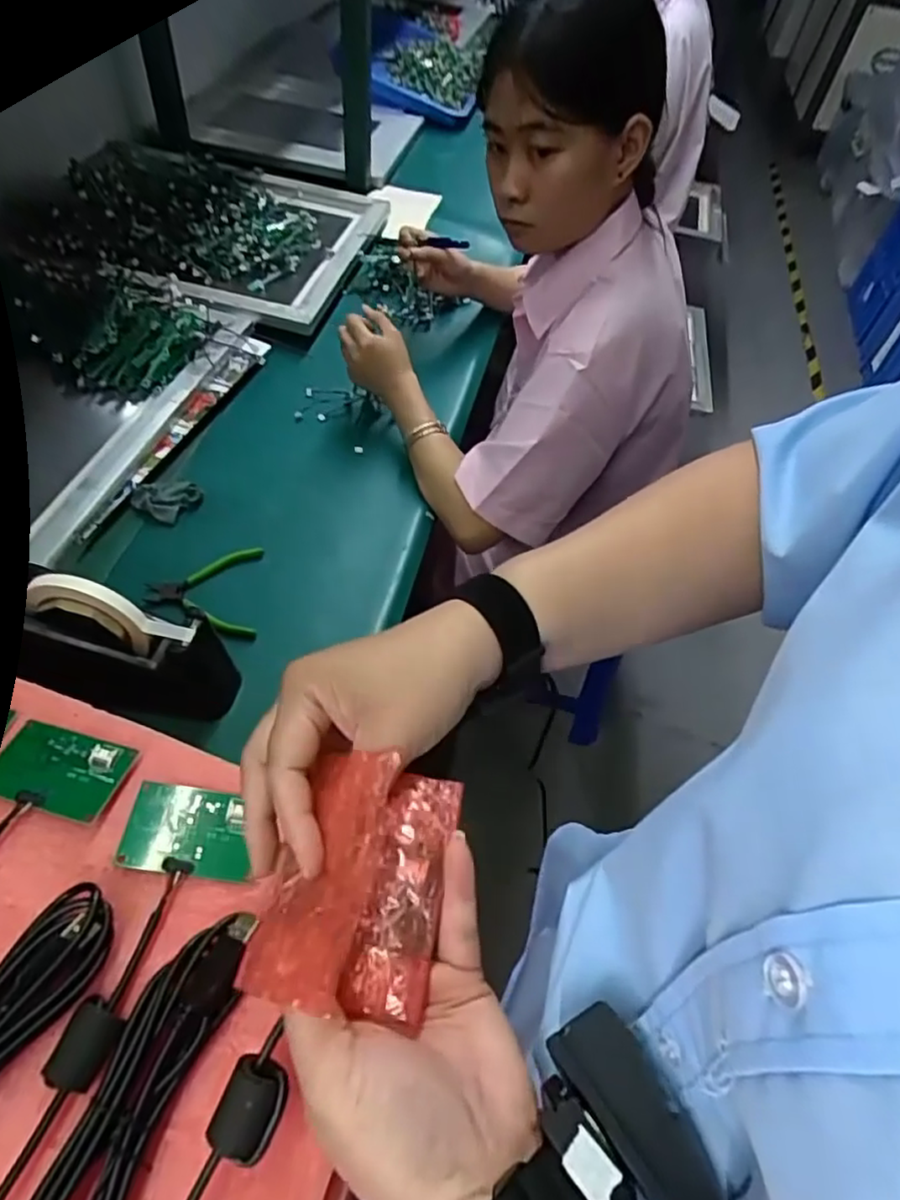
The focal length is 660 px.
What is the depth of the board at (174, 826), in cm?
35.3
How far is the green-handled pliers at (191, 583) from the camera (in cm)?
68.5
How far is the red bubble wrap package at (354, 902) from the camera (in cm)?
27.2
